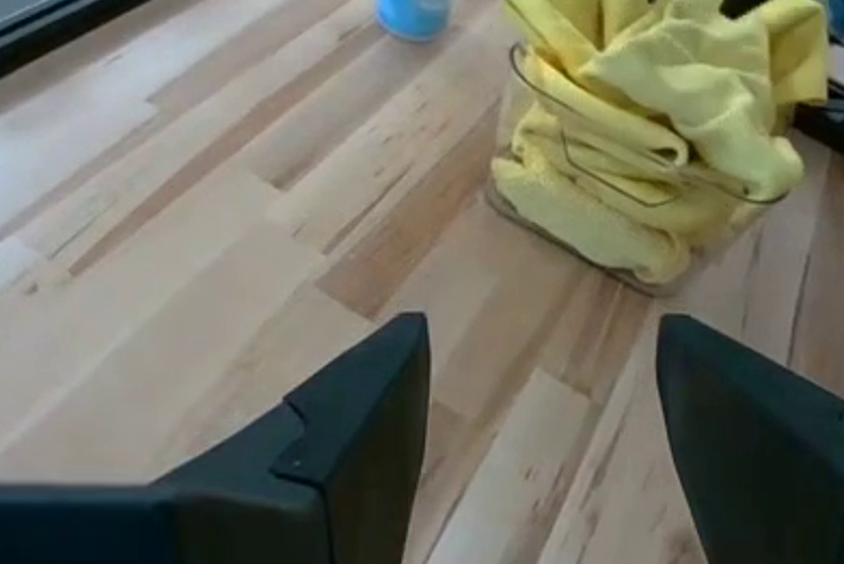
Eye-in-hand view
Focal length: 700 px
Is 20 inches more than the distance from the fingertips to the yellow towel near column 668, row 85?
Yes.
